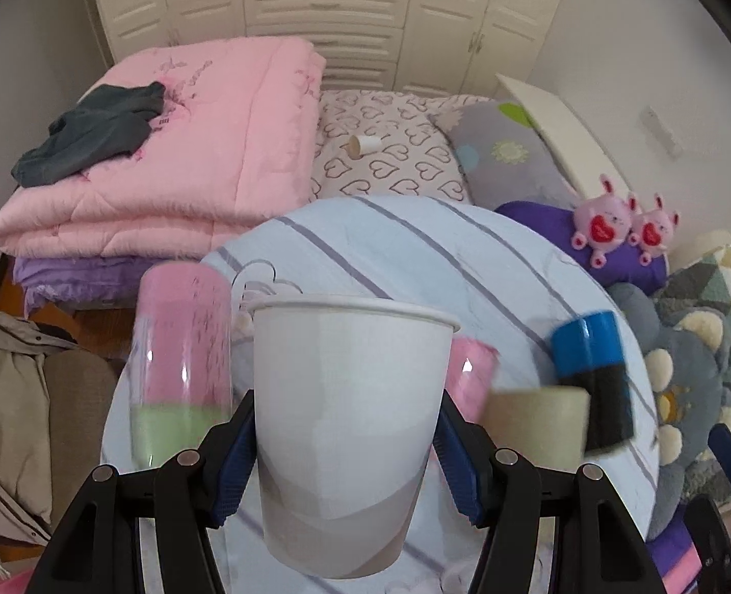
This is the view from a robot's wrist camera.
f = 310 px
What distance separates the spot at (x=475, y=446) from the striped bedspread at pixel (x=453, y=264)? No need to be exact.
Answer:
~21 cm
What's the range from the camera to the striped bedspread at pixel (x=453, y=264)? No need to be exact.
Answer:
~27 cm
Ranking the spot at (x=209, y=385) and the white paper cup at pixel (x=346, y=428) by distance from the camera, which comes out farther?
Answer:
the spot at (x=209, y=385)
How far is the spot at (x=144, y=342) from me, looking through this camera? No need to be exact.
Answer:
~15 cm
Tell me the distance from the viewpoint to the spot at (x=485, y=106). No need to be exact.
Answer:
~99 cm
